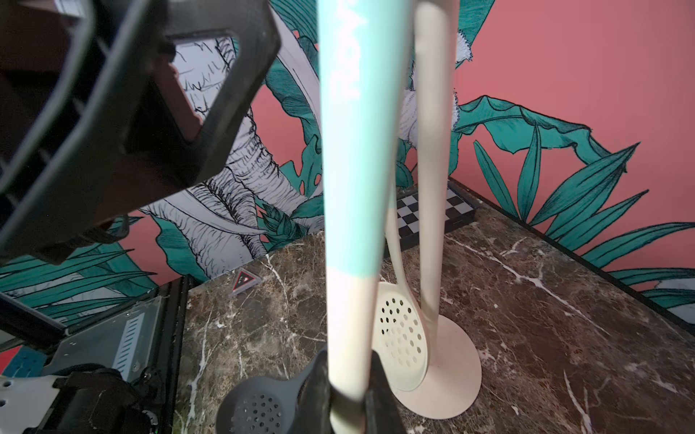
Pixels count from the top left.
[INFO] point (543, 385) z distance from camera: 0.315m.
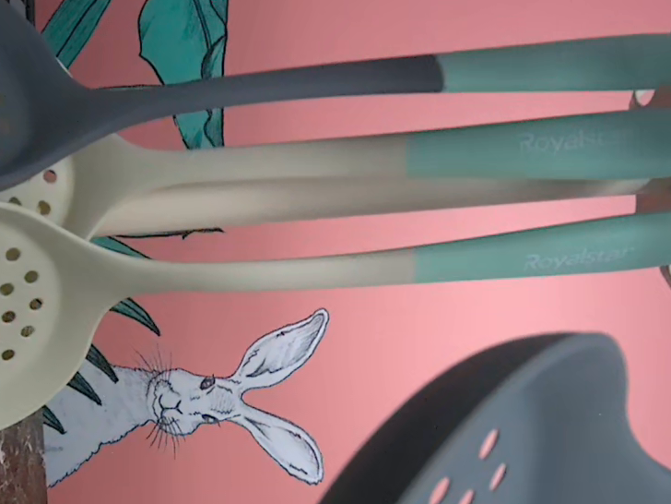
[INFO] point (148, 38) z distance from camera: 0.619m.
